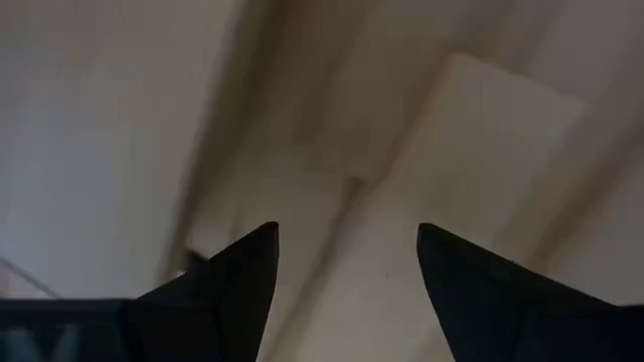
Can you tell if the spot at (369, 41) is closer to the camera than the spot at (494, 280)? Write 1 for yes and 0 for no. 0
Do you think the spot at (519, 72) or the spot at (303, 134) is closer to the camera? spot at (519, 72)
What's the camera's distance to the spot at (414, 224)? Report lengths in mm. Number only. 120
